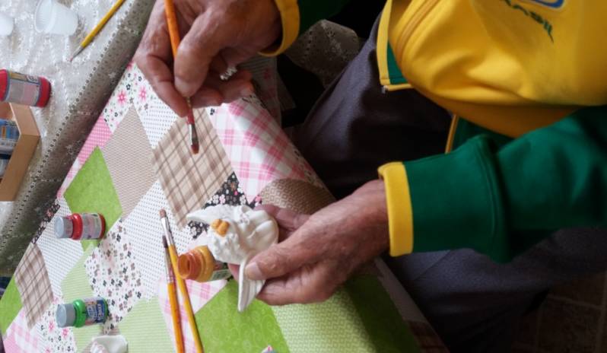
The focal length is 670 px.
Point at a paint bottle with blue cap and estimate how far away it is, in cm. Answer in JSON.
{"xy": [82, 313], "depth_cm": 90.4}
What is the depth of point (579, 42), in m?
0.515
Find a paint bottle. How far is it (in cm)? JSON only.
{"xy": [201, 265], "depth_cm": 69.7}
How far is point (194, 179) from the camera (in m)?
0.810
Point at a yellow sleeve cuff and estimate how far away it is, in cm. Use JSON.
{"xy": [398, 208], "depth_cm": 54.4}
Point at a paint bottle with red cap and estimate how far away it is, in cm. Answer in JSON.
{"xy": [81, 227], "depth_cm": 93.7}
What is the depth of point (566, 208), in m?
0.528
